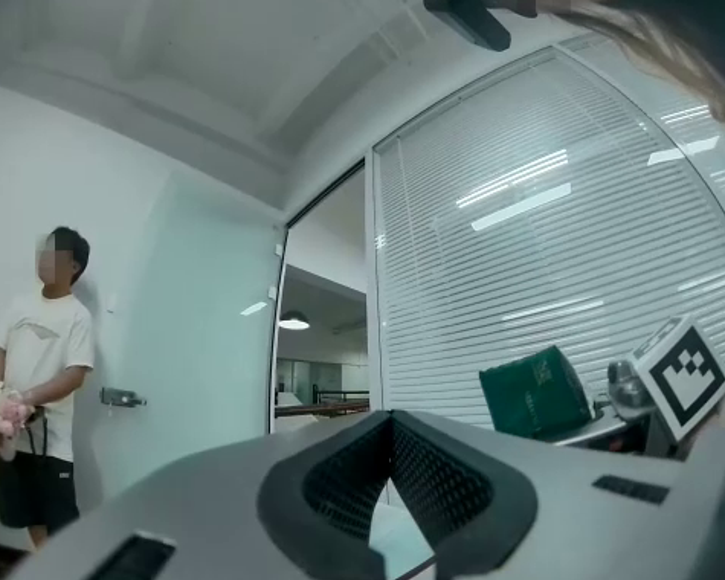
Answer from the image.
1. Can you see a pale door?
Yes.
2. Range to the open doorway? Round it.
4.2 metres.
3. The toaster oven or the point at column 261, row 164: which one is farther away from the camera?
I can't spot any toaster oven.
